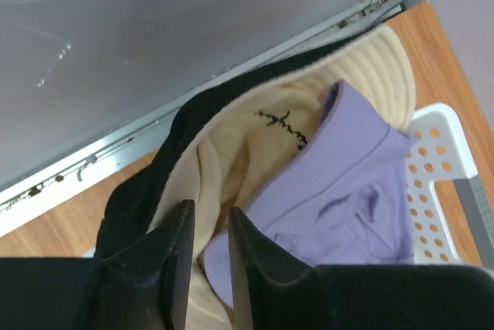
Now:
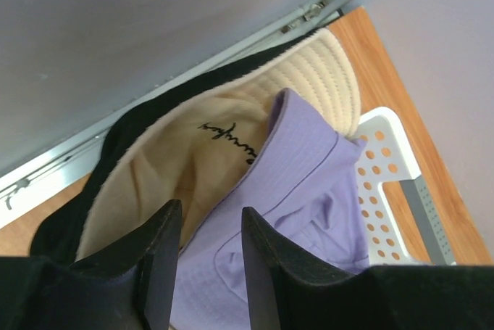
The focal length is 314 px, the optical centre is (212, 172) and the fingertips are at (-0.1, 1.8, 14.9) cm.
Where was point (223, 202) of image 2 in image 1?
[271, 185]
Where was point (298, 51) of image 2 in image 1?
[357, 46]
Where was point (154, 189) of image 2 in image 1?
[214, 169]
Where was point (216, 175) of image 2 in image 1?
[269, 158]
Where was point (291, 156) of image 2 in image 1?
[341, 145]
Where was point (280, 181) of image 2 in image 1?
[328, 167]
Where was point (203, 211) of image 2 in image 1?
[254, 190]
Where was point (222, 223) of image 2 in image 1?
[268, 204]
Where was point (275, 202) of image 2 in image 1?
[321, 186]
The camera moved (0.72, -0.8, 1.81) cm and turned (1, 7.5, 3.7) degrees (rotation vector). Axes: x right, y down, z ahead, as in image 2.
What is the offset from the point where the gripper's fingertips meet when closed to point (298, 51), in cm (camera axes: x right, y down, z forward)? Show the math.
Same point in image 1: (357, 46)
Lens distortion: small
With the camera's turn undone = (357, 46) rotated by (-1, -7.5, -3.7) degrees = (301, 51)
Parallax in x = 301 − 298 = 3 px, too small to triangulate
Depth by eye ≈ 16.4 cm
Right of the camera = (x − centre x) × depth / focal length = (298 − 212) × 16.4 / 314 = 4.5 cm
Down from the camera = (y − centre y) × depth / focal length = (51 − 172) × 16.4 / 314 = -6.3 cm
From the fingertips = (right, down, depth) − fingertips = (4.5, -6.3, 16.4) − (-0.1, 1.8, 14.9) = (4.6, -8.1, 1.5) cm
Is that point where the fingertips would close? no
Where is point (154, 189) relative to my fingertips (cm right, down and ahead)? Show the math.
Same point in image 1: (214, 169)
Lens distortion: small
With the camera's turn undone = (214, 169) rotated by (-1, -7.5, -3.7) degrees = (173, 176)
Parallax in x = 173 − 154 = 19 px
Pixels from centre = 173 − 212 = -39 px
Depth = (focal length × move right − pixels from centre × move ahead) / parallax = (314 × 0.72 − (-39) × 1.81) / 19 = (226.08 − (-70.59)) / 19 = 296.67 / 19 = 15.6 cm
Right of the camera = (x − centre x) × depth / focal length = (154 − 212) × 15.6 / 314 = -2.9 cm
Down from the camera = (y − centre y) × depth / focal length = (189 − 172) × 15.6 / 314 = 0.8 cm
From the fingertips = (right, down, depth) − fingertips = (-2.9, 0.8, 15.6) − (-0.1, 1.8, 14.9) = (-2.8, -1.0, 0.7) cm
Is that point where the fingertips would close? maybe
